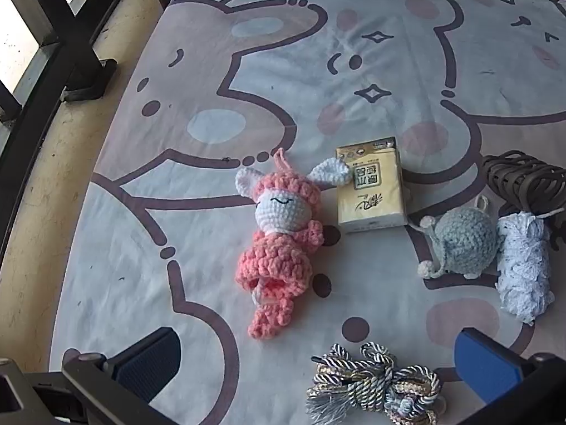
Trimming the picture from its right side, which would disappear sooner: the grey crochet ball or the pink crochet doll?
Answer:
the grey crochet ball
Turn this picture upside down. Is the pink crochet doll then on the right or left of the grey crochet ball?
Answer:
right
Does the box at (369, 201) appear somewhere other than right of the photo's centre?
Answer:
no
